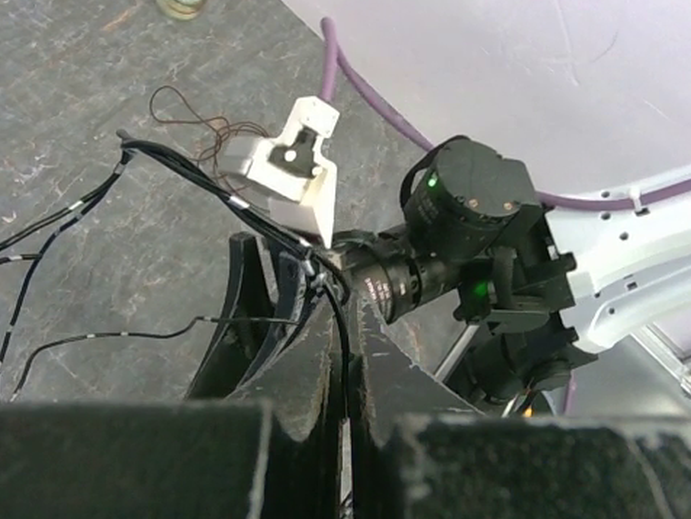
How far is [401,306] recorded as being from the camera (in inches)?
13.96

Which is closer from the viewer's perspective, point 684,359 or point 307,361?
point 307,361

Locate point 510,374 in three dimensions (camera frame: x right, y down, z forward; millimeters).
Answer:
(163, 113, 565)

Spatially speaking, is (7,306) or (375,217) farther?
(375,217)

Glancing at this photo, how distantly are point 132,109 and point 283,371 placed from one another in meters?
0.58

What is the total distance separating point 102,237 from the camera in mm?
512

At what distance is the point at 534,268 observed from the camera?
38.1 centimetres

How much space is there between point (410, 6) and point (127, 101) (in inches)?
16.08

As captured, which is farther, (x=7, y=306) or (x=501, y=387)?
(x=501, y=387)

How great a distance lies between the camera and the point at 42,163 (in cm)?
52.3

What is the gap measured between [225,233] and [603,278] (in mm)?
356

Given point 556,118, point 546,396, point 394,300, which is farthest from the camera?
point 556,118

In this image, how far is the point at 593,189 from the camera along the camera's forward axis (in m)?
0.76

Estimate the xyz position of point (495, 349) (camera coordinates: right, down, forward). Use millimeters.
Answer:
(153, 91, 580)

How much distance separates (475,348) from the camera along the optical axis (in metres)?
0.62

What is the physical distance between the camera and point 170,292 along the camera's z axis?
51.6 cm

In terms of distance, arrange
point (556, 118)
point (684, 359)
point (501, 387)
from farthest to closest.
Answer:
point (684, 359) > point (556, 118) > point (501, 387)

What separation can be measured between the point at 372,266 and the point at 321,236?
40 millimetres

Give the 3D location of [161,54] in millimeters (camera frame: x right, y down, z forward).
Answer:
(-217, -242, 663)

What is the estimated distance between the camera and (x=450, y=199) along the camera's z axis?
30.7 cm

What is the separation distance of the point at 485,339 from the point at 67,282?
428 millimetres

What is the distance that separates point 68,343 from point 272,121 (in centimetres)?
35.5

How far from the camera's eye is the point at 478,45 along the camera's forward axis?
749mm
